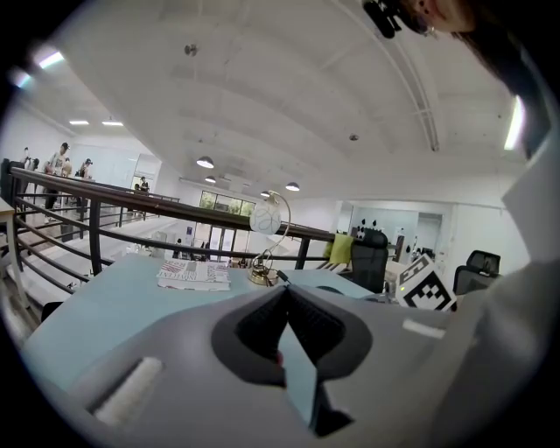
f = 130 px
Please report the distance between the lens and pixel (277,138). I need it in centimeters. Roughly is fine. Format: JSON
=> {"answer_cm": 338}
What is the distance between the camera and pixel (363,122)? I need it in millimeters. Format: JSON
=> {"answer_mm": 2191}
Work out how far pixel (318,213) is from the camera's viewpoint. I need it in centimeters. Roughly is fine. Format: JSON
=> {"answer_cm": 469}
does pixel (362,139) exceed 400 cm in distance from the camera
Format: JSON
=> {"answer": false}
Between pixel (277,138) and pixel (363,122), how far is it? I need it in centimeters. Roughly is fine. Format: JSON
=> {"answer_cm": 226}
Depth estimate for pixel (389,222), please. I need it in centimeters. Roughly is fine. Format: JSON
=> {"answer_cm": 370}
